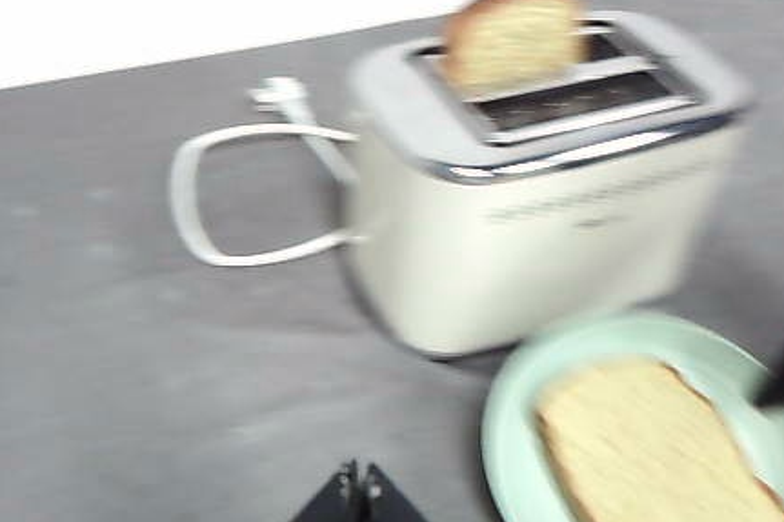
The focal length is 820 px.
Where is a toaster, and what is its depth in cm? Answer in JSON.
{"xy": [510, 213], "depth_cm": 49.9}
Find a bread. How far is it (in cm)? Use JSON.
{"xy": [670, 504], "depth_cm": 50.6}
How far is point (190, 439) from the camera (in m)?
0.555
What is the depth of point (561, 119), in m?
0.504
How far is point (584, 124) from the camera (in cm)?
50.0
